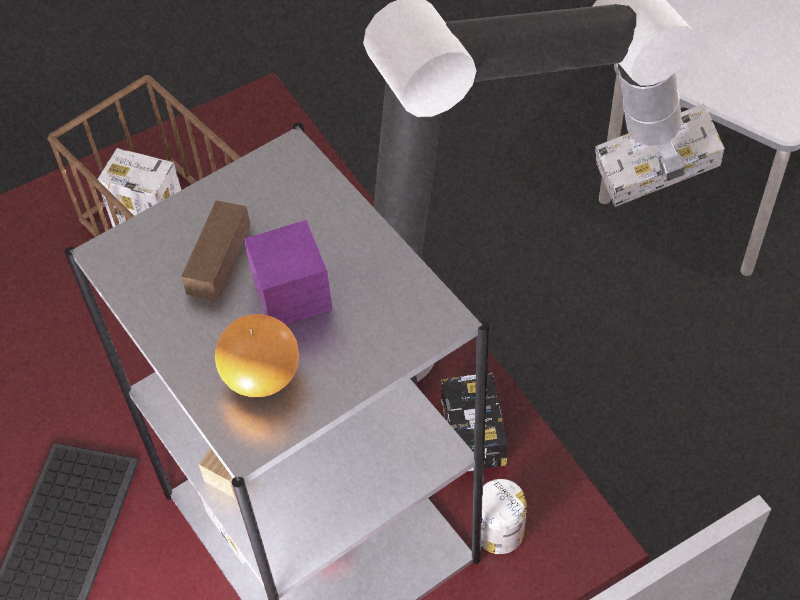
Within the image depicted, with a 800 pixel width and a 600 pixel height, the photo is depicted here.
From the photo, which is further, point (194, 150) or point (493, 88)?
point (493, 88)

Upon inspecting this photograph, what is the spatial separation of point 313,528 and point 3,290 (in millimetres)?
825

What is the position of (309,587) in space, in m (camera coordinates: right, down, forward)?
(-0.121, 0.384, 1.736)

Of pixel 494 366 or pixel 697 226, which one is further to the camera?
pixel 697 226

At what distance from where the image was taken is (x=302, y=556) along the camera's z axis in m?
1.458

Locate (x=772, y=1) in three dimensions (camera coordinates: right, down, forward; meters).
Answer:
(0.821, -0.658, 2.863)

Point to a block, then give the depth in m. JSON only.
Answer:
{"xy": [216, 250], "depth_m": 1.315}

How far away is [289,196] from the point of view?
139.2cm

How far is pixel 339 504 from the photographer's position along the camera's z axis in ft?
4.900

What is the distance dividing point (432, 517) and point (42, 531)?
53.8cm

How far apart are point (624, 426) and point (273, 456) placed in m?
1.694

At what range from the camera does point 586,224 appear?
310.8cm

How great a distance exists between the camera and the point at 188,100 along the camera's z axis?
133.36 inches

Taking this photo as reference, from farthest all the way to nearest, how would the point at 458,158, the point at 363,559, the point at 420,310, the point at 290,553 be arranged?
the point at 458,158 → the point at 363,559 → the point at 290,553 → the point at 420,310

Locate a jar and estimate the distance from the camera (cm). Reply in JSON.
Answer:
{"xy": [502, 516], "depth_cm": 168.6}

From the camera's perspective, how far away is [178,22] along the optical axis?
3556 mm

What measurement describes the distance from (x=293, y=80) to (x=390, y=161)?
6.243 feet

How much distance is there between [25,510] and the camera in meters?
1.813

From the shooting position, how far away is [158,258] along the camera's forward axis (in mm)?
1351
